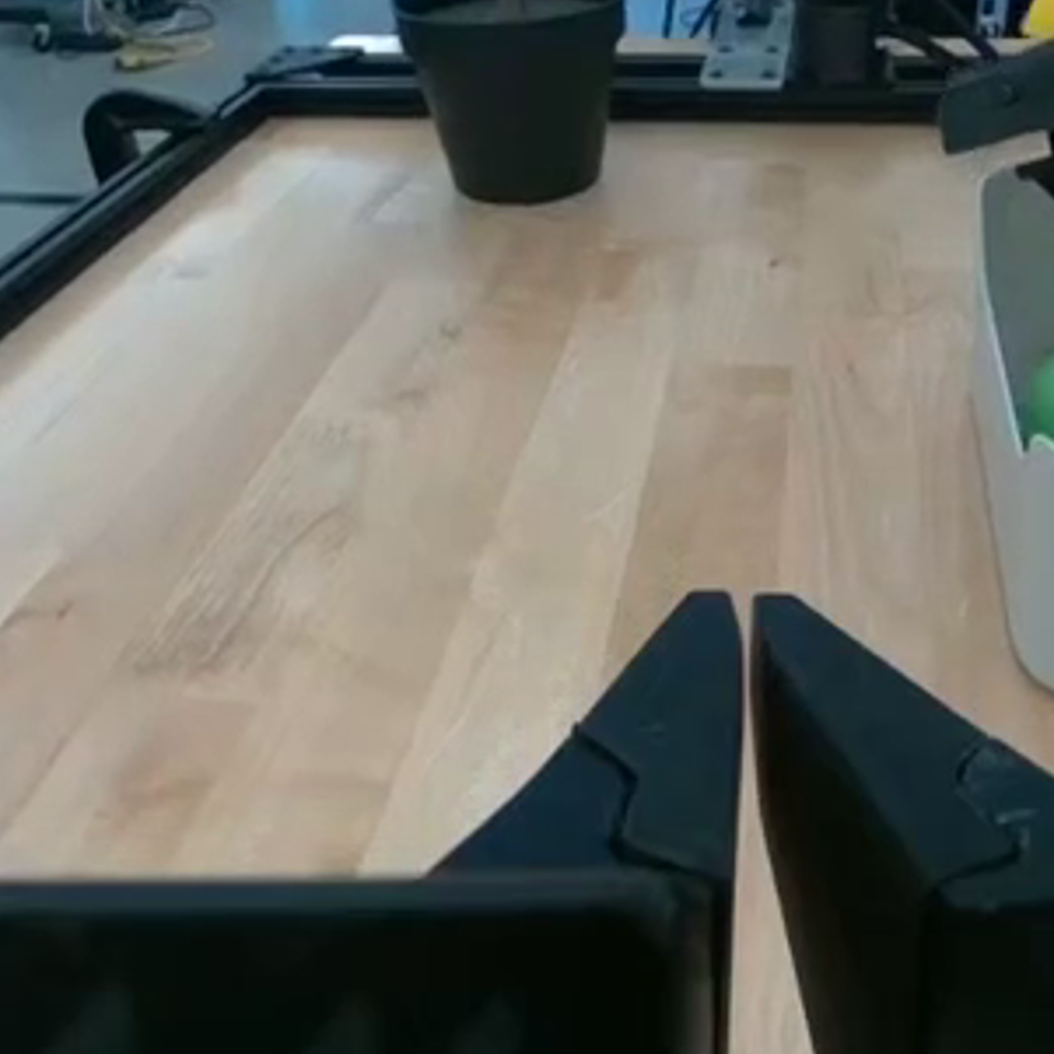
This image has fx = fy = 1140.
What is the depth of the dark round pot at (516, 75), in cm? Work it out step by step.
Actual size ~ 9.5 cm
Opposite edges: (421, 84), (611, 84)
Apparent size = 611 - 421 = 190 px
Distance = focal length * actual size / apparent size = 1140 * 9.5 / 190 = 57.0 cm
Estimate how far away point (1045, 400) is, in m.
0.376
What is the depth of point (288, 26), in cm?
373.8
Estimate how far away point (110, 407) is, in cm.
45.0
